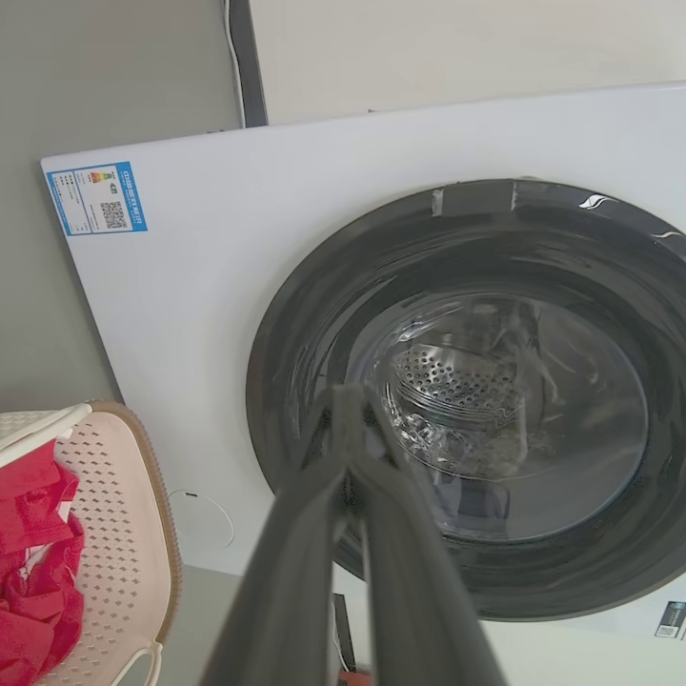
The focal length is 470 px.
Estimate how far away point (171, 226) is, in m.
0.468
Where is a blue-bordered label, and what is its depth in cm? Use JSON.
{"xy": [93, 191], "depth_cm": 46.8}
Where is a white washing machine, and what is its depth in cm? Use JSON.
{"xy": [623, 277], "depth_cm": 38.7}
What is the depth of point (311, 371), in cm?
48.9
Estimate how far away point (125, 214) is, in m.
0.472
